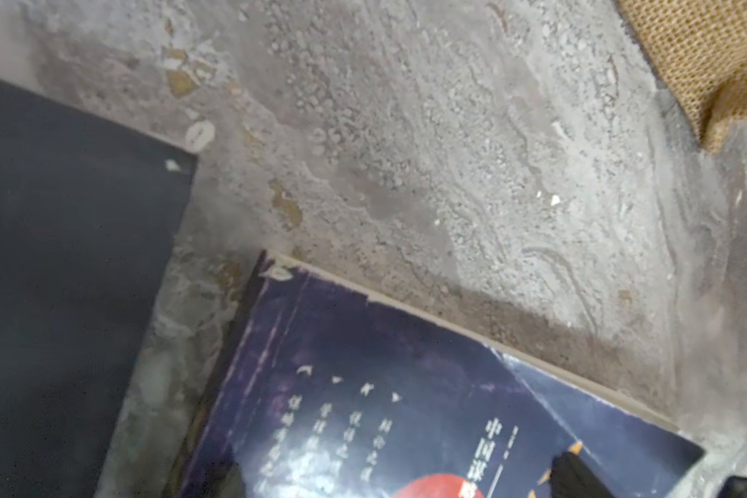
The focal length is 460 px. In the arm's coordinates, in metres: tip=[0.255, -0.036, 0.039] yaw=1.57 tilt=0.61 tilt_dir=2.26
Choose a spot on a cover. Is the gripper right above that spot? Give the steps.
Cover: at (393, 435)
Spot straight below the gripper: (376, 448)
Error right in the picture ≈ 0.004 m
Error up in the picture ≈ 0.001 m
Picture right, in the arm's axes = (cos(yaw), sin(yaw)) = (cos(1.57), sin(1.57)) = (0.001, 1.000)
Picture up, in the arm's axes = (-sin(yaw), cos(yaw)) = (-1.000, 0.001)
Move = error right × picture right + error up × picture up = 0.004 × (0.001, 1.000) + 0.001 × (-1.000, 0.001) = (-0.001, 0.004) m
New position = tip + move = (0.255, -0.036) + (-0.001, 0.004) = (0.254, -0.032) m
Length of the move = √((-0.001)² + 0.004²) = 0.004 m
Lined up (within 0.02 m)? 0.004 < 0.02, so yes
